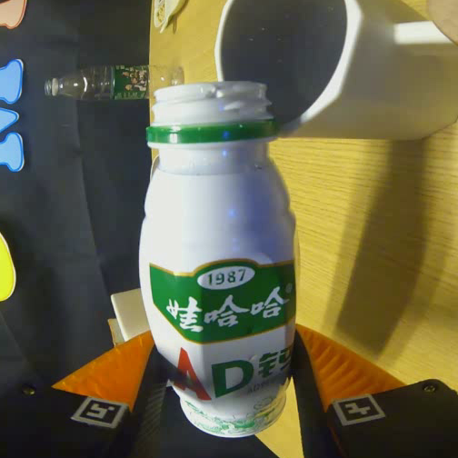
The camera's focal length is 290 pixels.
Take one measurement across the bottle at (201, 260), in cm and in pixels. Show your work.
Actual size ≈ 5.0 cm
Edge pixels: (139, 260), (294, 260)
Apparent size = 294 - 139 = 155 px
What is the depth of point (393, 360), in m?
0.172
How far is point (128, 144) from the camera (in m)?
0.737
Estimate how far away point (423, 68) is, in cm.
8.0
